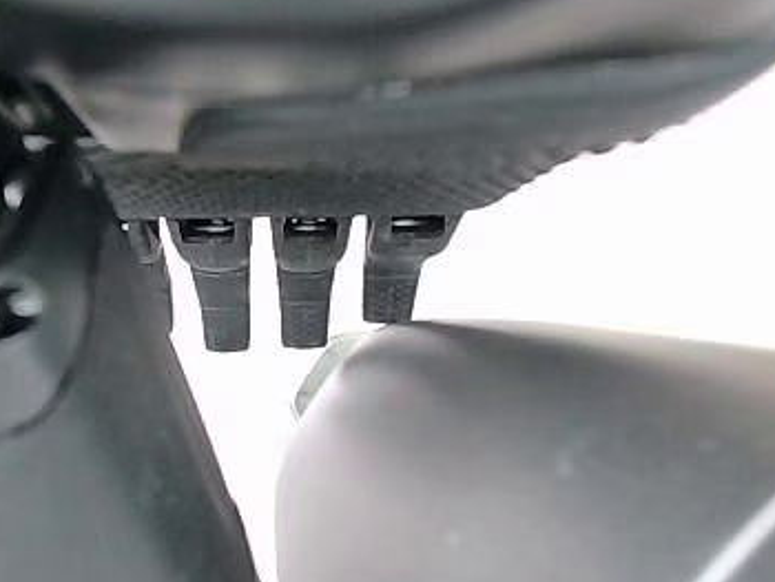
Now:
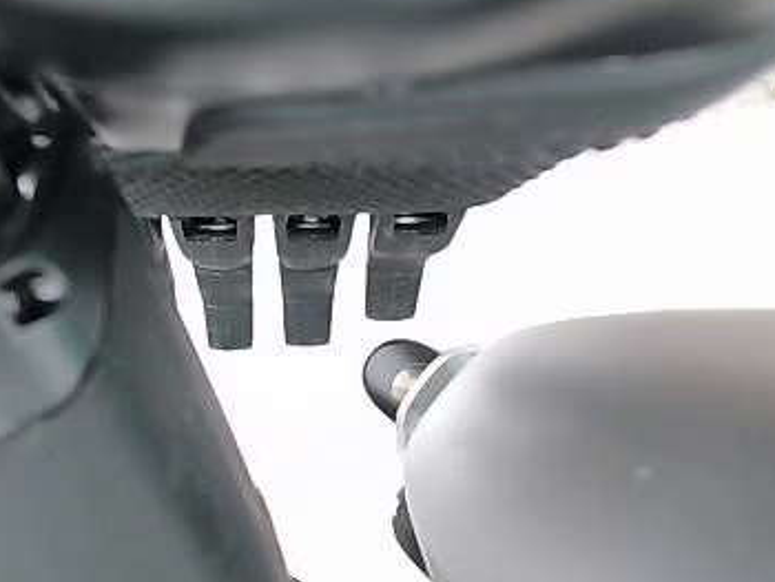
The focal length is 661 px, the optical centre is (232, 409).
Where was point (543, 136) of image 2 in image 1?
on the gripper
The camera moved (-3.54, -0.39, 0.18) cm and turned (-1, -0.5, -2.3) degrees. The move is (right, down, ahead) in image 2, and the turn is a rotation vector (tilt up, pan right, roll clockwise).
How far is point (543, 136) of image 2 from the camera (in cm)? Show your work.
Match in image 1: it moves with the camera, so can't triangulate
Depth by eye: about 6.4 cm
